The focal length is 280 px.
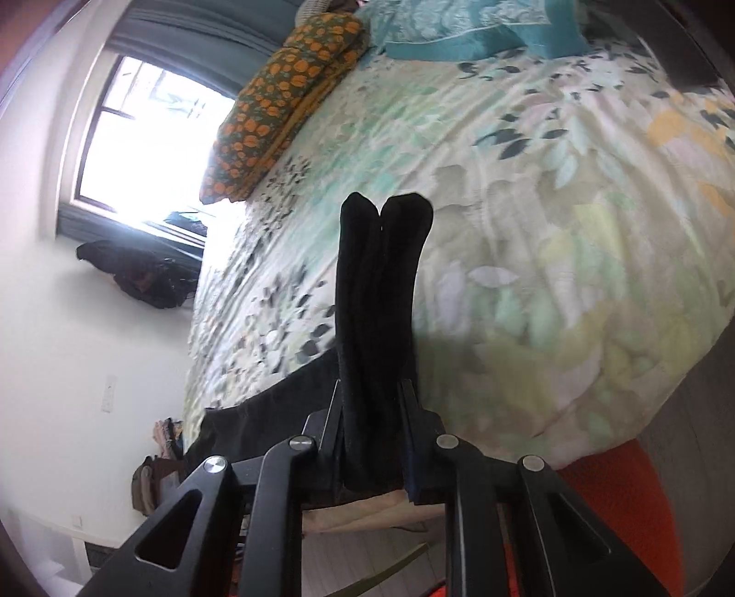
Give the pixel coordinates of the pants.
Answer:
(381,285)

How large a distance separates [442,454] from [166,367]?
274.1 centimetres

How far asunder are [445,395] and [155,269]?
113.31 inches

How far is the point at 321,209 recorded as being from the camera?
47.5 centimetres

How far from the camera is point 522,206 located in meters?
0.178

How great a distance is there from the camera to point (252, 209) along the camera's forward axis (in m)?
0.938

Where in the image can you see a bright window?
[147, 137]

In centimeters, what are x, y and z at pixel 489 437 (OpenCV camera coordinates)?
(7.5, 7.8, 15.6)

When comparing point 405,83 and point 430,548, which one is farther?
point 430,548

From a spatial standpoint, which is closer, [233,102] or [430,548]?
[430,548]

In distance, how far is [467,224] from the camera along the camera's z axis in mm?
215

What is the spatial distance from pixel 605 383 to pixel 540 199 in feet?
0.439

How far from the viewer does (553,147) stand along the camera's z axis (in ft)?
0.534

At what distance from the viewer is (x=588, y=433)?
116 millimetres

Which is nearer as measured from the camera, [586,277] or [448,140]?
[586,277]

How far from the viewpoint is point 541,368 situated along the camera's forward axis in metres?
0.142

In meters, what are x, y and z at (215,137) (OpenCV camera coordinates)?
(-0.631, -0.719, 0.844)

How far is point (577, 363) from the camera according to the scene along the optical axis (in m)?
0.127

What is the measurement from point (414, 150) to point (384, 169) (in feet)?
0.183
